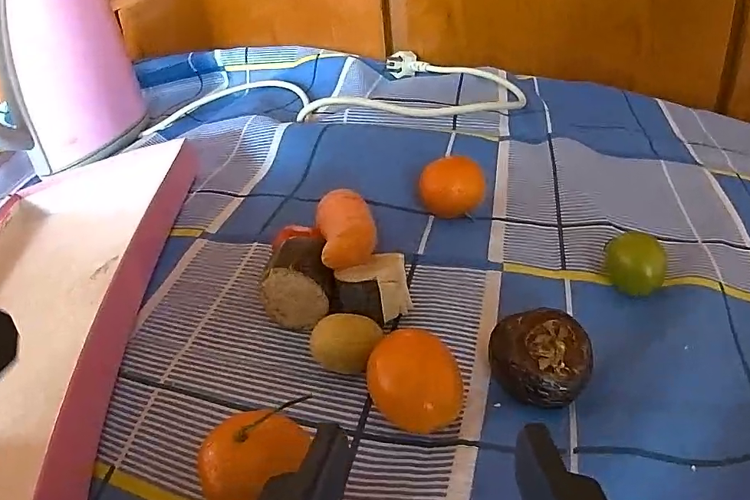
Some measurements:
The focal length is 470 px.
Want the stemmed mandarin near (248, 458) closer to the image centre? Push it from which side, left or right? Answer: left
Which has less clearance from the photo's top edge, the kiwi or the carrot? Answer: the carrot
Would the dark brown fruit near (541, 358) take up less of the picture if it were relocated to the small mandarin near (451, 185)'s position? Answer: yes
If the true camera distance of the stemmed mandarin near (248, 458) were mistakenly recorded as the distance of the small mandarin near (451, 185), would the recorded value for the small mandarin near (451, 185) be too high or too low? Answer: too low
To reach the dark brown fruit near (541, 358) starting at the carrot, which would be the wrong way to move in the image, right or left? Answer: left
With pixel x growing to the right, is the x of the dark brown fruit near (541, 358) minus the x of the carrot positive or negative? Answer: positive
